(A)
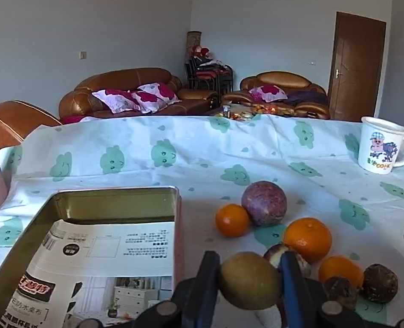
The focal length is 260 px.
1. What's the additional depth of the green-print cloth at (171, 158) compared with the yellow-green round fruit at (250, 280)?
0.355 meters
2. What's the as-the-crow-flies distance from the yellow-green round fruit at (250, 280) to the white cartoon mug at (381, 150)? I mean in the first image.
0.446 meters
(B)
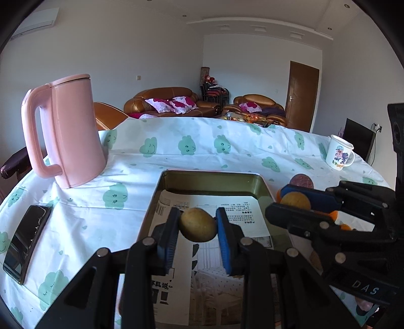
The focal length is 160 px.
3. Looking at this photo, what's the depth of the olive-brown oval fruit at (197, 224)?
0.100 meters
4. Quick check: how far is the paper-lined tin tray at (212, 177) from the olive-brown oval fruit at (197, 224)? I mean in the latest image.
0.134 meters
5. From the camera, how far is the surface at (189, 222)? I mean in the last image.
0.102 meters
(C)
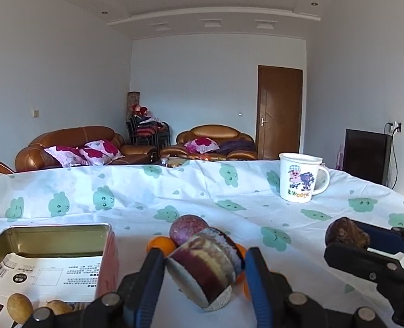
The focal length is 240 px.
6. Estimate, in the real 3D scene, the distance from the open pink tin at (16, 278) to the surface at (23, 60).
3.017 meters
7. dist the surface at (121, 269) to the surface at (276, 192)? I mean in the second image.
0.270 meters
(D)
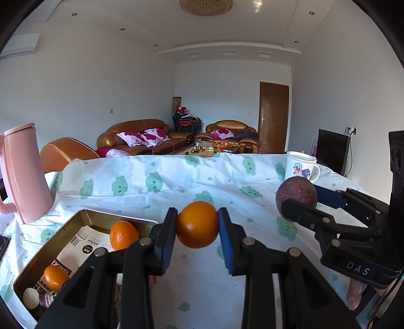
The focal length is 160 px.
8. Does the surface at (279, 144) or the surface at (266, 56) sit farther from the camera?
the surface at (279, 144)
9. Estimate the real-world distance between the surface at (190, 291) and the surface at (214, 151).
2.055 meters
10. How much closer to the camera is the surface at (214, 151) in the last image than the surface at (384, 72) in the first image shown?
1.296 meters
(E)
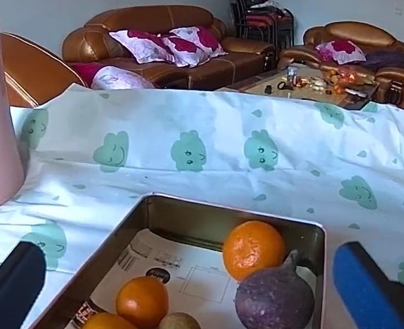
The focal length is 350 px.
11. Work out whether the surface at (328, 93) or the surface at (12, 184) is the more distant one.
the surface at (328, 93)
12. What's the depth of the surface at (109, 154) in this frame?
0.422 meters
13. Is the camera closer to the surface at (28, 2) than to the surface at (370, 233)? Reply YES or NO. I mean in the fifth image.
NO
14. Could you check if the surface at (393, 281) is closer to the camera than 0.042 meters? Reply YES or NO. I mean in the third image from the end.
NO
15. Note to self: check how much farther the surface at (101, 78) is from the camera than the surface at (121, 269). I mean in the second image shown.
1.640 meters
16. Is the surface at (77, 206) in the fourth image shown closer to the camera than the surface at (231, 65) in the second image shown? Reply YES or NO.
YES
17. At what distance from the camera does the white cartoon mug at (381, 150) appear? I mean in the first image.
0.403 meters
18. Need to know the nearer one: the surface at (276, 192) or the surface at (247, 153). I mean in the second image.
the surface at (276, 192)
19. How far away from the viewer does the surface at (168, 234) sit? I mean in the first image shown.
0.264 meters
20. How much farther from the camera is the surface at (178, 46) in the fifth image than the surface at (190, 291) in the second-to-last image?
2.615 meters
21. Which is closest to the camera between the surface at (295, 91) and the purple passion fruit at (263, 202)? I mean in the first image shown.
the purple passion fruit at (263, 202)
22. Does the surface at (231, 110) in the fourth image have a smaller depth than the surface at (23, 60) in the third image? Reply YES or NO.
NO
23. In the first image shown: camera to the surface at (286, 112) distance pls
2.593 meters
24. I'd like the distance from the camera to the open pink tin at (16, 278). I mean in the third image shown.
0.184 meters
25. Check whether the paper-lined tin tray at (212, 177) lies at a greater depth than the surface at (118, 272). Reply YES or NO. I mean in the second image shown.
YES
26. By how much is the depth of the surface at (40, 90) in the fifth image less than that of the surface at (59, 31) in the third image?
1.435 meters
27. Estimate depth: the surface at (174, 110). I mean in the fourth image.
4.428 meters
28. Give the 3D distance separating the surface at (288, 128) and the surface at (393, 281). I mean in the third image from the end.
4.668 meters
